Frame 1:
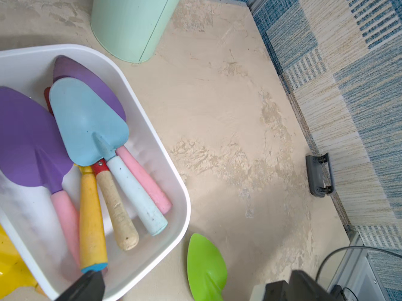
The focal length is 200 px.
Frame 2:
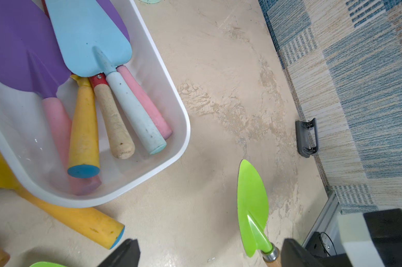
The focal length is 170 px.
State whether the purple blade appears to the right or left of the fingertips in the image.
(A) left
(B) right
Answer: (A)
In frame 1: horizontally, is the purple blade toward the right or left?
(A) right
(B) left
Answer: (B)
